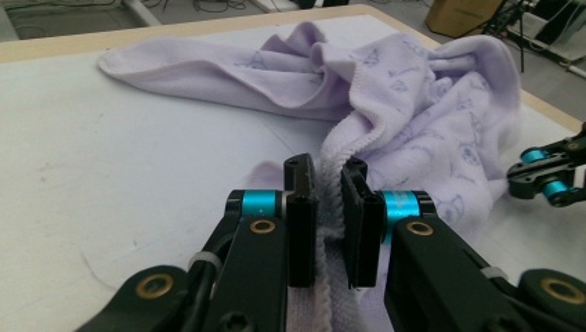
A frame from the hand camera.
Q1. Camera distance of point (x=234, y=118)? Give it in centimeters. Number only.
A1. 24.5

Q2. What's the z-distance of point (x=203, y=233) from the camera? Give it in centimeters. Number only.
A2. 17.2

Q3. Order point (x=260, y=183) and point (x=178, y=246) by distance to the camera: which is closest?
A3. point (x=178, y=246)

Q4. Could you estimate how far point (x=86, y=198) is from the camera? Give it in centimeters. Number only.
A4. 17.1

